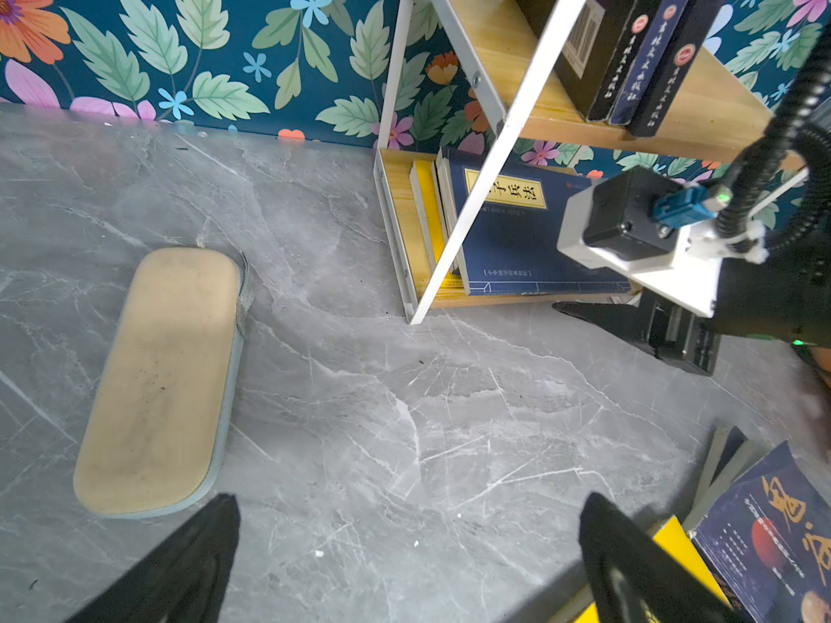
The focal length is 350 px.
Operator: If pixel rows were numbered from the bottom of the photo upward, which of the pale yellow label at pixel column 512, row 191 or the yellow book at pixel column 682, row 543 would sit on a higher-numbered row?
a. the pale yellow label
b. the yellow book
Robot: a
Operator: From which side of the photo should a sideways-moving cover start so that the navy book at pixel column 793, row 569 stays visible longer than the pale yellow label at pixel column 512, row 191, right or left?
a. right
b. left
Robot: b
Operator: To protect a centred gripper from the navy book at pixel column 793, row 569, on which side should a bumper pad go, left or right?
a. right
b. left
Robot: a
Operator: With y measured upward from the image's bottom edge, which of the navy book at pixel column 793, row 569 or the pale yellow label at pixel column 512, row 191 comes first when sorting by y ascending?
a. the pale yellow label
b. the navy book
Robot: b
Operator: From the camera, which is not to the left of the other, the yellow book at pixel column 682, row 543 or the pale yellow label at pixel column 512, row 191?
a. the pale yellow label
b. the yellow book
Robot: b
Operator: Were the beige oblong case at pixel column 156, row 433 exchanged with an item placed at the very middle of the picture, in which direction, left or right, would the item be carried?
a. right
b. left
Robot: b
